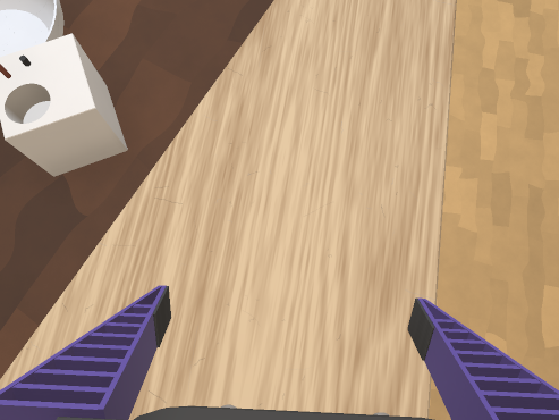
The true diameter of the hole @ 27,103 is 3 centimetres.
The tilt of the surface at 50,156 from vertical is 0°.
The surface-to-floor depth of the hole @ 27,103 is 2 centimetres.
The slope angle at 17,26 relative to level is 0°.
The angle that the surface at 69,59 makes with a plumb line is 90°.
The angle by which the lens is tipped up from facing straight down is 20°.
